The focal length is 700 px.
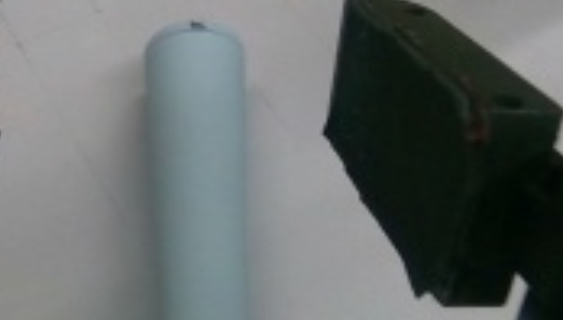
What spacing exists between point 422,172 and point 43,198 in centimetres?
13.8

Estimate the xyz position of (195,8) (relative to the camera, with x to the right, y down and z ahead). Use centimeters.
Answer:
(-3.0, -5.3, 24.2)

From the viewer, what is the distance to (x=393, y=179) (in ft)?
0.34

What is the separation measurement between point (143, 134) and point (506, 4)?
0.14 metres

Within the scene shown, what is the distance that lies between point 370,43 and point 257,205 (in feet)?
0.38

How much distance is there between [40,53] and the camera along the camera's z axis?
223mm

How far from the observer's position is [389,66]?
0.10 meters

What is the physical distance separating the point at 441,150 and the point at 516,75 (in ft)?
0.04

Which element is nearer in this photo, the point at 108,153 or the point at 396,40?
the point at 396,40

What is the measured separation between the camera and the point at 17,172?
0.671 feet

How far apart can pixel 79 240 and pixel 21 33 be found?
0.08m

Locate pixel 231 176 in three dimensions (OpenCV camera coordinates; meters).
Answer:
(-0.014, 0.004, 0.192)

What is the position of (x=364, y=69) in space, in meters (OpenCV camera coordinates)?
(0.012, -0.014, 0.109)

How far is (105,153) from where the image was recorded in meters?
0.21

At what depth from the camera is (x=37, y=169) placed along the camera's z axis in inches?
8.11

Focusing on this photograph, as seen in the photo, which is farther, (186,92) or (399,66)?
(186,92)

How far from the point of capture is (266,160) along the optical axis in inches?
8.74

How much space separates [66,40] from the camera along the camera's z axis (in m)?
0.23

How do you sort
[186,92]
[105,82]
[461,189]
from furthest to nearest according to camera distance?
[105,82] → [186,92] → [461,189]

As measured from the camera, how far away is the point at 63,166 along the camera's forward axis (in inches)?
8.20

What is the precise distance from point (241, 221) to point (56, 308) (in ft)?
0.19

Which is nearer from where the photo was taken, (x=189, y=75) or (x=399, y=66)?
(x=399, y=66)

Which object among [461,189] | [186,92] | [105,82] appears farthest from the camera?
[105,82]
